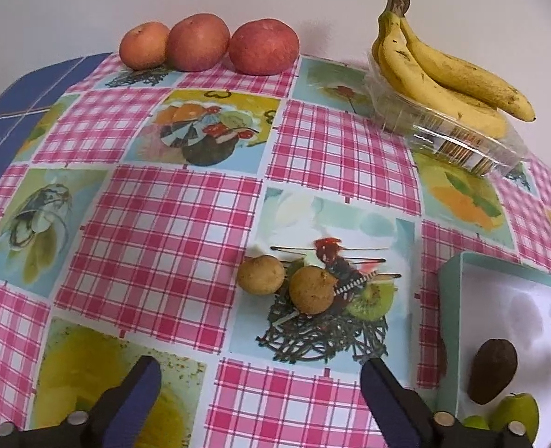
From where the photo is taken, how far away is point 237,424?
0.413 ft

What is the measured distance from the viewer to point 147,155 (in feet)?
0.72

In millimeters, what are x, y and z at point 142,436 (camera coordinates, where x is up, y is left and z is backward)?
(-116, 75, -114)

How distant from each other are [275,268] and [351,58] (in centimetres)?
34.3

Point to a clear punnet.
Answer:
(458,136)

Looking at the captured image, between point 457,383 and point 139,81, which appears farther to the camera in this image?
point 139,81

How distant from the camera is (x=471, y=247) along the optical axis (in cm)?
19.8

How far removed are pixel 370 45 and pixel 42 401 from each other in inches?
20.04

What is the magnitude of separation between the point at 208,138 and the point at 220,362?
177 mm

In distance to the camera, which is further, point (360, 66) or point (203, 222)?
point (360, 66)

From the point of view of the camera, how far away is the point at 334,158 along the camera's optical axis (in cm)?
22.9

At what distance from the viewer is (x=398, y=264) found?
187 mm

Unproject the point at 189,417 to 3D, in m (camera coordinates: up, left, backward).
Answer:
(-0.104, 0.047, -0.125)

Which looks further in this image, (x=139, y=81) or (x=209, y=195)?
(x=139, y=81)

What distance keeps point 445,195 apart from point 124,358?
0.28m

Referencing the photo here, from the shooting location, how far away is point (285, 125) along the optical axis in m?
0.25

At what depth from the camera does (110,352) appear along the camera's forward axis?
13.8 cm

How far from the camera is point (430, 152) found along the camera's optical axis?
0.860 ft
